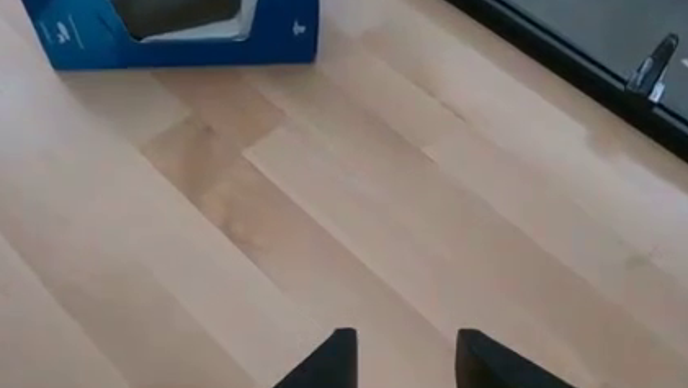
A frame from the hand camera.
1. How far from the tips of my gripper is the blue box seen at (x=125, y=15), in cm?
around 34.1 centimeters
